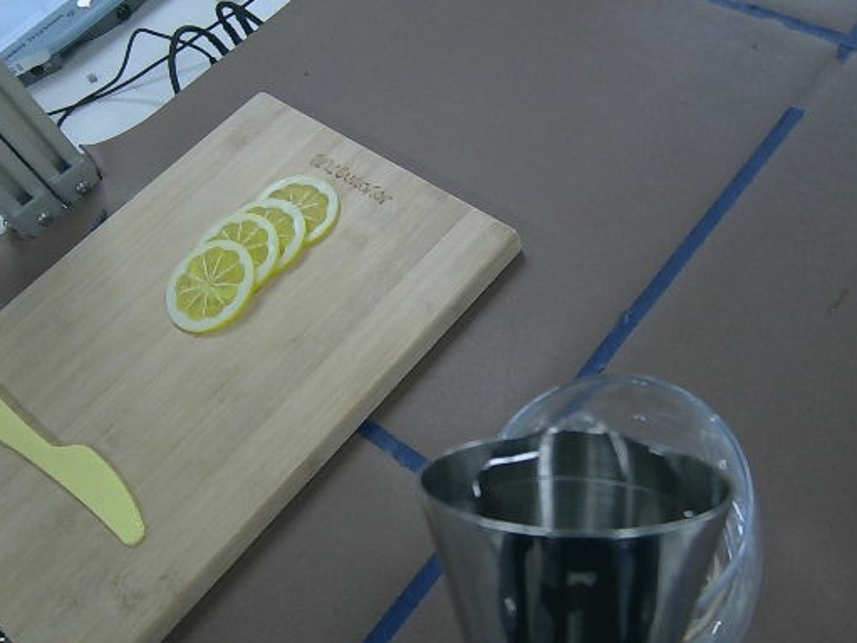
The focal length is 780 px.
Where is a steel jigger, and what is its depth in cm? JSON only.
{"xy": [577, 538], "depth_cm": 16.5}
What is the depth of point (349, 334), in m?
0.438
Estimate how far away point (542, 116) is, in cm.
52.5
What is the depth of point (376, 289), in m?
0.452
